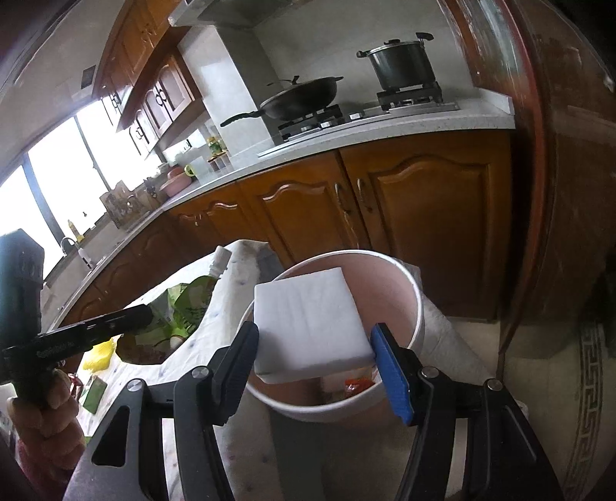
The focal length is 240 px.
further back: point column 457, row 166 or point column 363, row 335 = point column 457, row 166
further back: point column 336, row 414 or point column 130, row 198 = point column 130, row 198
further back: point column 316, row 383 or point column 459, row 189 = point column 459, row 189
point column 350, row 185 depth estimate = 25.6 inches
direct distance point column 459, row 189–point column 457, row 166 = 2.4 inches
